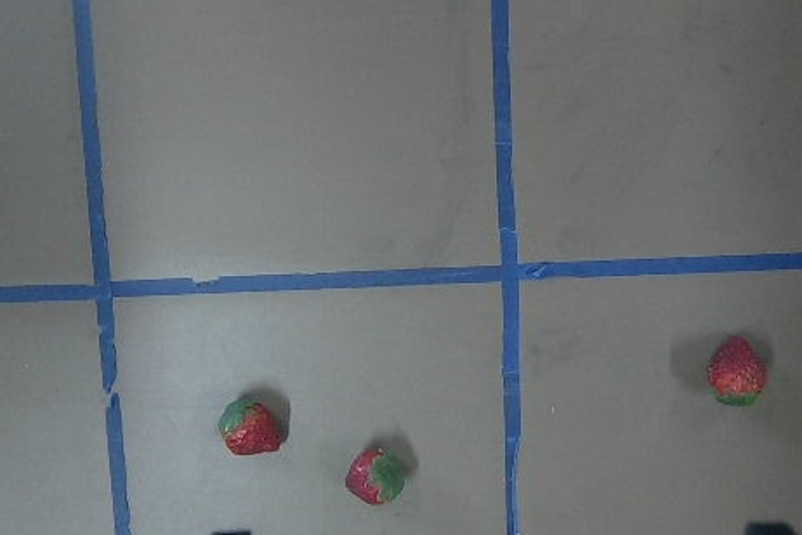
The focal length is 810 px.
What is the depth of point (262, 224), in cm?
47.8
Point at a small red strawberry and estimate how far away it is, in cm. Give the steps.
Position in the image: (736, 370)
Endpoints: (737, 337), (737, 405)
Size in the image = 405 - 337 = 68 px
True size ~ 3.9 cm
Distance = focal length * true size / size in the image = 810 * 3.9 / 68 = 46.5 cm
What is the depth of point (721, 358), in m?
0.47
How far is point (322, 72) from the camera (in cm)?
46.7
